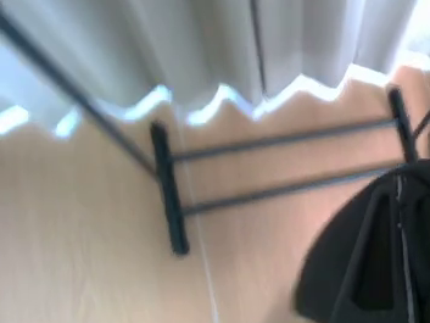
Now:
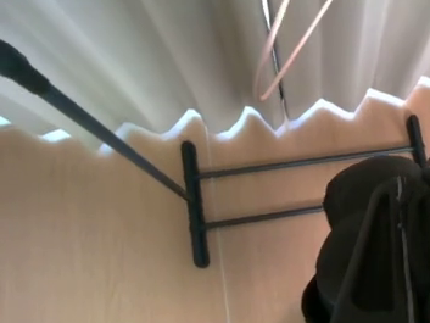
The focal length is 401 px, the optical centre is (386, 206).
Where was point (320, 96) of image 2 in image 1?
[300, 71]
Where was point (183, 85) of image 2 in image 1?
[152, 57]
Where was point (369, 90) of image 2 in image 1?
[351, 66]
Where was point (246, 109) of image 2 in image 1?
[221, 87]
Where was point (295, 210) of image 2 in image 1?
[279, 191]
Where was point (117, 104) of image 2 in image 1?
[76, 80]
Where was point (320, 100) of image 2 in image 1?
[300, 76]
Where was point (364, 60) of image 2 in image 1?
[347, 27]
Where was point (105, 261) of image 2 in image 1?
[70, 255]
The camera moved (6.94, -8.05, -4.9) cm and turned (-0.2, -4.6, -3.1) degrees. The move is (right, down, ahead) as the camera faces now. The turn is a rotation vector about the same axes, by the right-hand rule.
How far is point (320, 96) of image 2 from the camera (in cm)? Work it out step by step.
Same point in image 1: (300, 71)
Lens distortion: small
Corrected for the turn = (300, 71) rotated by (0.2, 4.6, 3.1) degrees = (340, 68)
Disparity in y = 68 - 96 = -28 px
Pixels from centre = 68 - 206 = -138 px
Depth = (focal length * move down - pixels from centre * move ahead) / disparity = (401 * (-8.05) - (-138) * (-4.9)) / (-28) = (-3228.05 - 676.2) / (-28) = -3904.25 / (-28) = 139.4 cm
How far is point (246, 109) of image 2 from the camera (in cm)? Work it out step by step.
Same point in image 1: (221, 87)
Lens distortion: small
Corrected for the turn = (221, 87) rotated by (0.2, 4.6, 3.1) degrees = (264, 81)
Disparity in y = 81 - 109 = -28 px
Pixels from centre = 81 - 206 = -125 px
Depth = (focal length * move down - pixels from centre * move ahead) / disparity = (401 * (-8.05) - (-125) * (-4.9)) / (-28) = (-3228.05 - 612.5) / (-28) = -3840.55 / (-28) = 137.2 cm
